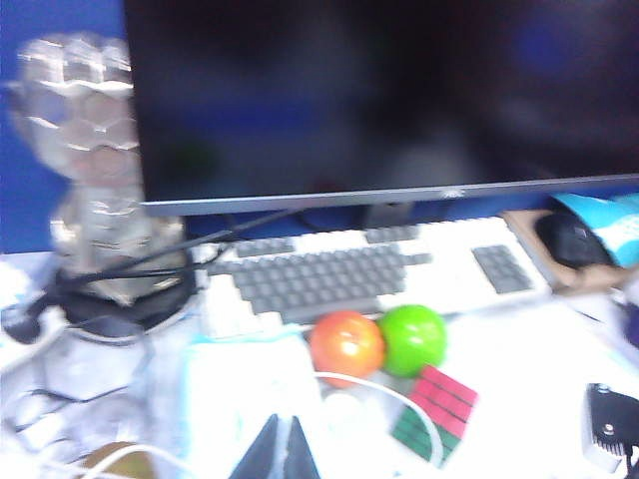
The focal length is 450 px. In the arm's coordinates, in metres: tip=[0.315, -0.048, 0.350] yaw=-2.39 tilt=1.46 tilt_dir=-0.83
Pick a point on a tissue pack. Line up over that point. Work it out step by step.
Tissue pack: pixel (245, 389)
Going straight down, the gripper lands: below the image
Error right in the image ~ -0.040 m
Error up in the image ~ 0.199 m
Image right, in the arm's axes = (cos(yaw), sin(yaw)) = (cos(-2.39), sin(-2.39)) = (-0.731, -0.683)
Image up, in the arm's axes = (-sin(yaw), cos(yaw)) = (0.683, -0.731)
Move = error right * image right + error up * image up = -0.040 * (-0.731, -0.683) + 0.199 * (0.683, -0.731) = (0.165, -0.118) m
Target = tip + move = (0.315, -0.048) + (0.165, -0.118) = (0.480, -0.166) m
Length of the move = sqrt(0.165**2 + (-0.118)**2) = 0.203 m
Lined up before the move (within 0.02 m)? 0.203 >= 0.02, so no
